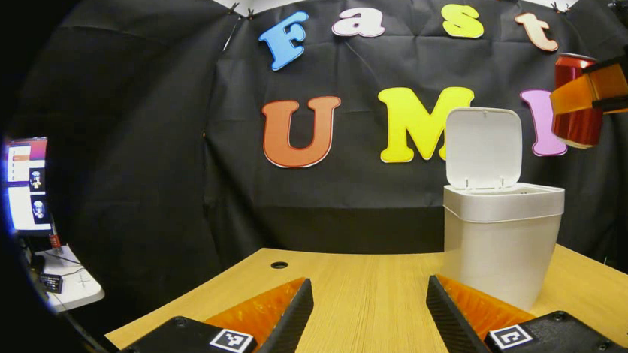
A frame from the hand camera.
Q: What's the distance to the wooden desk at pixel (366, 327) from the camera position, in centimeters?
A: 32.5 cm
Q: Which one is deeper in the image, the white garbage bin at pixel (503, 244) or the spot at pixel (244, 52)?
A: The spot at pixel (244, 52)
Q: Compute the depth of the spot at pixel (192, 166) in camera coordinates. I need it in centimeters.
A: 83.2 cm
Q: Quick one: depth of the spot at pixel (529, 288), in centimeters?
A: 22.8 cm
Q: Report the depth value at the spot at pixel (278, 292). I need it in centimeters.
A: 12.8 cm
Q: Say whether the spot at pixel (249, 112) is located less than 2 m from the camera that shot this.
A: Yes
